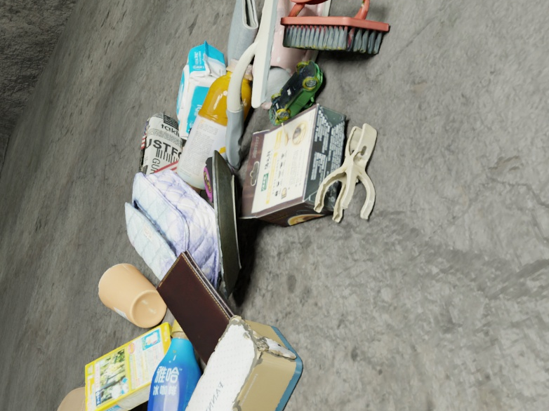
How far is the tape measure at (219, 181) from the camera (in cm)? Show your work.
Edge pixels: (218, 151), (218, 204)
Real size ~ 7.2 cm
Apparent size = 204 - 151 = 53 px
Focal length ~ 640 px
Depth = focal length * real size / apparent size = 640 * 7.2 / 53 = 86.9 cm
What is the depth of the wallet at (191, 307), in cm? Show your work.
Edge pixels: (184, 252), (204, 363)
Real size ~ 13.5 cm
Apparent size = sqrt((204 - 184)**2 + (363 - 252)**2) = 113 px
Depth = focal length * real size / apparent size = 640 * 13.5 / 113 = 76.5 cm
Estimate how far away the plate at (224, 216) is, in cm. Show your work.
Edge pixels: (216, 152), (231, 295)
Real size ~ 17.2 cm
Apparent size = sqrt((231 - 216)**2 + (295 - 152)**2) = 144 px
Depth = focal length * real size / apparent size = 640 * 17.2 / 144 = 76.4 cm
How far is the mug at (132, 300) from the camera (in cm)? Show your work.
Edge pixels: (105, 271), (158, 324)
Real size ~ 11.7 cm
Apparent size = sqrt((158 - 105)**2 + (324 - 271)**2) = 75 px
Depth = focal length * real size / apparent size = 640 * 11.7 / 75 = 99.8 cm
